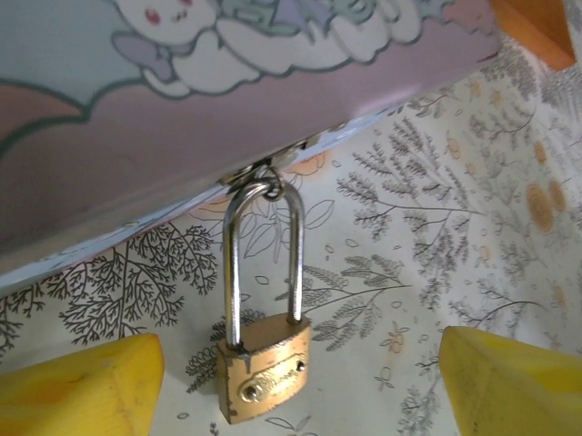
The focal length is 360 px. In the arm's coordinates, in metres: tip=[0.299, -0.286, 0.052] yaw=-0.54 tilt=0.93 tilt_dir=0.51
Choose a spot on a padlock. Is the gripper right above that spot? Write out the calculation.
Padlock: at (263, 377)
Spot straight below the gripper: (276, 346)
Gap right in the image ≈ -0.002 m
Gap up in the image ≈ -0.008 m
Image right, in the arm's axes = (cos(yaw), sin(yaw)) = (cos(-0.54), sin(-0.54)) = (0.858, -0.514)
Image up, in the arm's axes = (-sin(yaw), cos(yaw)) = (0.514, 0.858)
Move = gap right × image right + gap up × image up = -0.002 × (0.858, -0.514) + (-0.008) × (0.514, 0.858) = (-0.006, -0.006) m
Target = tip + move = (0.299, -0.286) + (-0.006, -0.006) = (0.293, -0.292) m
Length of the move = √((-0.006)² + (-0.006)²) = 0.008 m
Lined up (within 0.02 m)? 0.008 < 0.02, so yes
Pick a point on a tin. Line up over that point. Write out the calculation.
Tin: at (182, 108)
Spot straight below the gripper: (276, 346)
Gap right in the image ≈ -0.046 m
Gap up in the image ≈ 0.033 m
Image right, in the arm's axes = (cos(yaw), sin(yaw)) = (cos(-0.54), sin(-0.54)) = (0.858, -0.514)
Image up, in the arm's axes = (-sin(yaw), cos(yaw)) = (0.514, 0.858)
Move = gap right × image right + gap up × image up = -0.046 × (0.858, -0.514) + 0.033 × (0.514, 0.858) = (-0.023, 0.052) m
Target = tip + move = (0.299, -0.286) + (-0.023, 0.052) = (0.276, -0.234) m
Length of the move = √((-0.023)² + 0.052²) = 0.057 m
Lined up before the move (within 0.02 m)? 0.057 ≥ 0.02, so no
